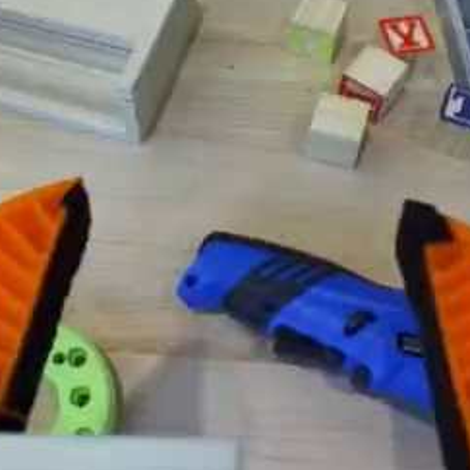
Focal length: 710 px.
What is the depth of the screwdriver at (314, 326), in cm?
34.8
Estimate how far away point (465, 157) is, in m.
0.424
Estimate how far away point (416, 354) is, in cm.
32.3
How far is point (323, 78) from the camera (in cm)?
45.9
